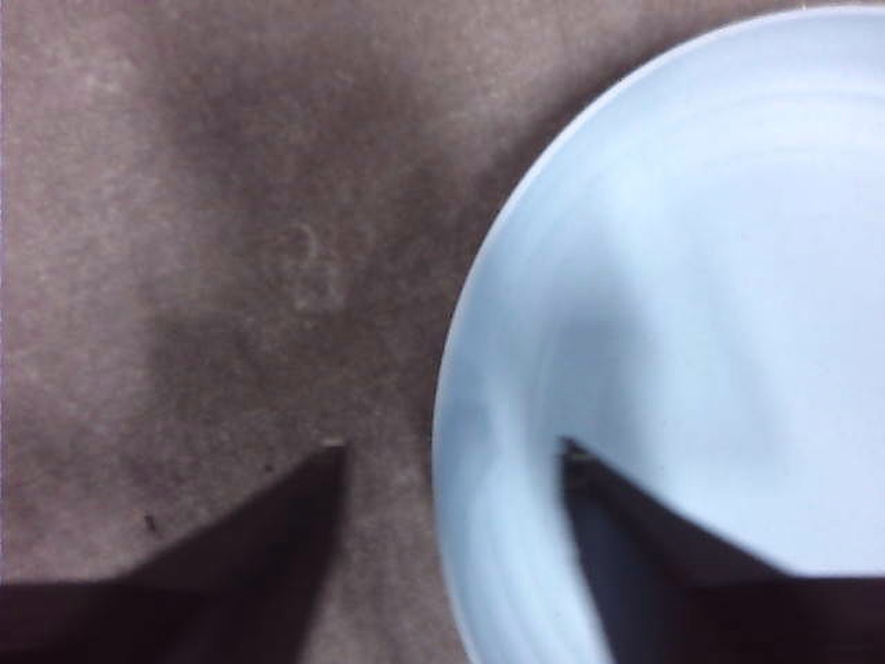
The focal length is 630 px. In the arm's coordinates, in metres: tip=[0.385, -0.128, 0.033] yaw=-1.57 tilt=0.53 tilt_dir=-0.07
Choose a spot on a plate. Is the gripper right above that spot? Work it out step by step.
Plate: pixel (671, 305)
Where the gripper would land: (451, 459)
Gap right in the image ≈ 0.057 m
Gap up in the image ≈ 0.039 m
Image right, in the arm's axes = (cos(yaw), sin(yaw)) = (cos(-1.57), sin(-1.57)) = (0.001, -1.000)
Image up, in the arm's axes = (-sin(yaw), cos(yaw)) = (1.000, 0.001)
Move = gap right × image right + gap up × image up = 0.057 × (0.001, -1.000) + 0.039 × (1.000, 0.001) = (0.039, -0.057) m
New position = tip + move = (0.385, -0.128) + (0.039, -0.057) = (0.424, -0.185) m
Distance to move = √(0.039² + (-0.057)²) = 0.069 m
Lined up (within 0.02 m)? 0.069 ≥ 0.02, so no
